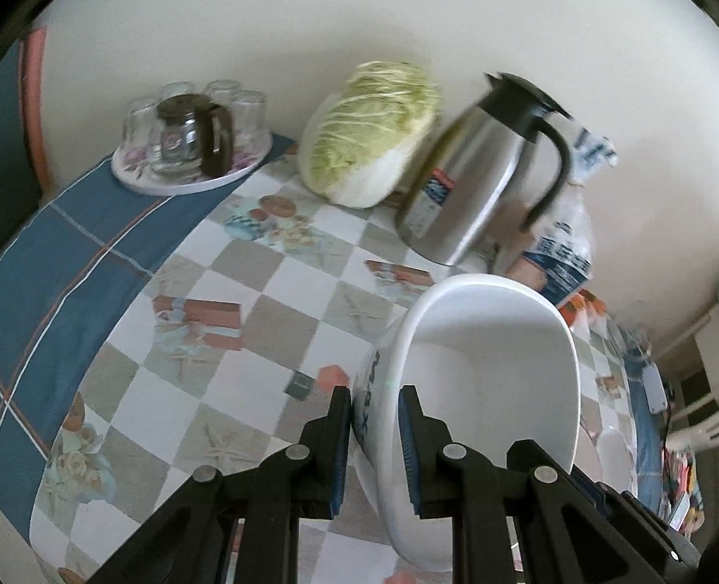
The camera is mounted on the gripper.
Question: Answer this for the image: the spot at pixel x=460, y=79 closer to the camera than the checkered table at pixel x=235, y=294? True or false?
Answer: False

Question: Next, the distance between the spot at pixel x=388, y=183 and the checkered table at pixel x=235, y=294. Use inches. Digits only.
Answer: 9.1

Question: depth of the spot at pixel x=561, y=339
Use inches. Digits only.
Answer: 4.6

Question: At what distance from the camera does the spot at pixel x=431, y=187 appear, in inches? Digits only.
Answer: 14.2

Question: Tell me how far into the scene the spot at pixel x=388, y=183 sits, measured from the camera. Use inches. Digits only.
Answer: 14.7

Question: I want to know how far the spot at pixel x=218, y=211 is from the camera. Use inches. Digits only.
Answer: 13.5

Question: How do the spot at pixel x=308, y=232 and the spot at pixel x=425, y=446 compare, which is closer to the camera?
Answer: spot at pixel x=425, y=446

Question: Find the distance between the spot at pixel x=425, y=446 and the spot at pixel x=460, y=79. Use inches. Digits only.
Answer: 19.2

